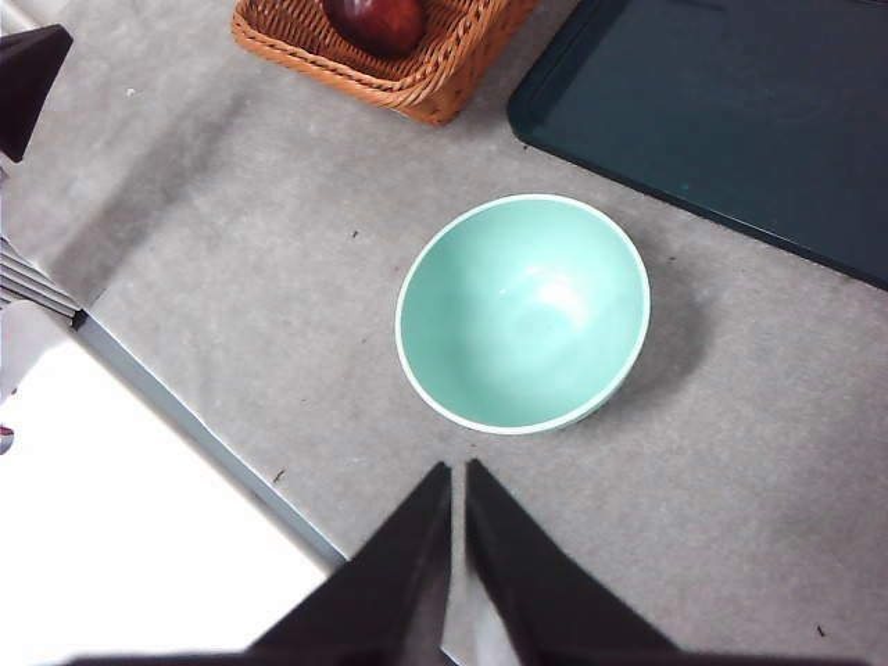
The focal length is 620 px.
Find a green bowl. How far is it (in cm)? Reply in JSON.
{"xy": [523, 312], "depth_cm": 34.5}
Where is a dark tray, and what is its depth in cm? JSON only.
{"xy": [722, 111], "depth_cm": 34.9}
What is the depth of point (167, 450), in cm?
39.5
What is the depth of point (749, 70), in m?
0.352
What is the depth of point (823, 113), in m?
0.328
